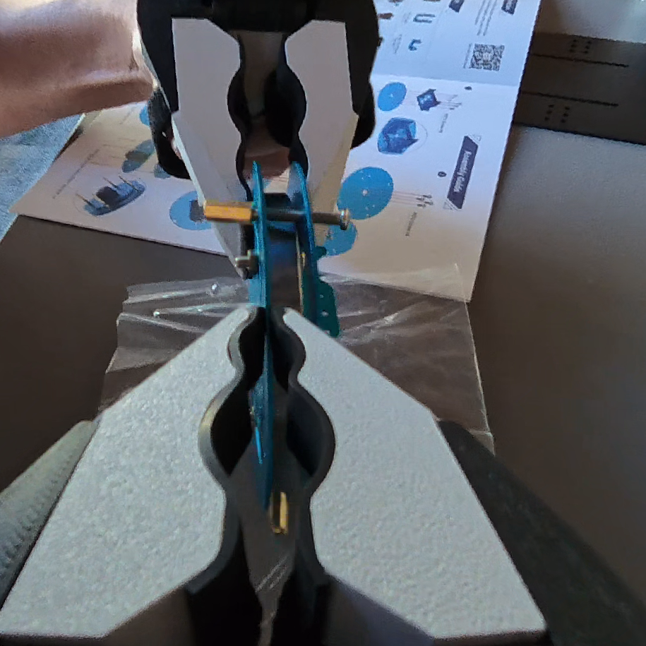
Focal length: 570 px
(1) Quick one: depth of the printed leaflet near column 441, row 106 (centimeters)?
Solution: 41.1cm.
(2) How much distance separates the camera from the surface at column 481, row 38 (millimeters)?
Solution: 445mm.
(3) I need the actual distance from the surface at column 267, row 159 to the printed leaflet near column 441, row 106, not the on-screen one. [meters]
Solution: 0.176m.
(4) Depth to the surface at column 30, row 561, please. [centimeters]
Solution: 6.7cm.
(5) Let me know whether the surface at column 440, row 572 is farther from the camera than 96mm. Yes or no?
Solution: No.
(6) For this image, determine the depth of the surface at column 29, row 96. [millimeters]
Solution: 353mm.
